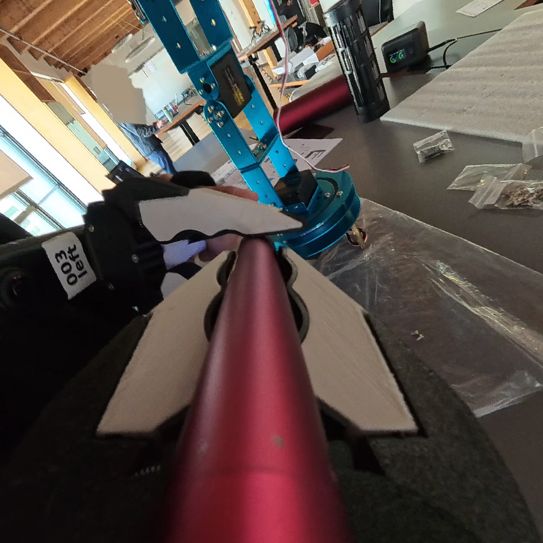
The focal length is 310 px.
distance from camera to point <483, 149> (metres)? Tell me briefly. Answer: It's 0.37m away.
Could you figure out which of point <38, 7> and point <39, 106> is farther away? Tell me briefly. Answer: The more distant is point <38, 7>.
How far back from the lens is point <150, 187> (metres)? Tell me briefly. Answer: 0.17m from the camera.
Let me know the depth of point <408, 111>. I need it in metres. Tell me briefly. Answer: It's 0.52m away.
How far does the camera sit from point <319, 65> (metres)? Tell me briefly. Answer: Point <319, 65> sits about 2.81m away.
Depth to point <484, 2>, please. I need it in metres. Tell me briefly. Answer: About 1.63m from the camera.
